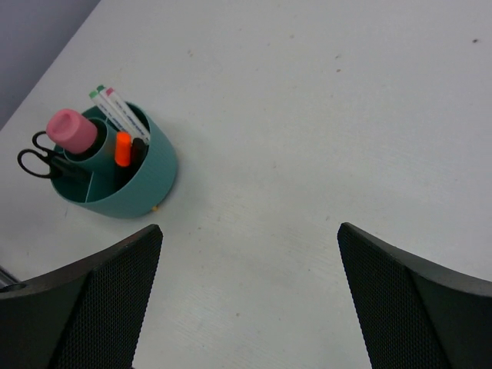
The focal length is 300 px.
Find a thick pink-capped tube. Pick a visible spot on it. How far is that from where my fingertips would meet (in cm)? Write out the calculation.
Where the fingertips would meet: pixel (249, 225), depth ≈ 14.9 cm
Thick pink-capped tube: pixel (69, 130), depth ≈ 32.5 cm
Forward = object depth - fingertip depth = 32.5 - 14.9 = 17.6 cm
Right of the fingertips ≈ -19.7 cm
Down from the fingertips ≈ -8.2 cm
Total distance = √(forward² + right² + down²) = √(17.6² + (-19.7)² + (-8.2)²) = 27.7 cm
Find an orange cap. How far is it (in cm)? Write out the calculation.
Position in the image: (124, 138)
Opposite edges: (122, 166), (123, 132)
Size in pixels = √((123 - 122)² + (166 - 132)²) = 34 px
Actual size ≈ 3.9 cm
Distance from the camera = focal length · actual size / size in pixels = 300 · 3.9 / 34 = 34.4 cm
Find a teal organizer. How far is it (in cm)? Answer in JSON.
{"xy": [151, 184], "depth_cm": 38.2}
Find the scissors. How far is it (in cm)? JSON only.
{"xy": [60, 167], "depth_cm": 38.1}
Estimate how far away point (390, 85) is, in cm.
42.7
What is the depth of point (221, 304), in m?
0.37
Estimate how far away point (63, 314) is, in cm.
7.4
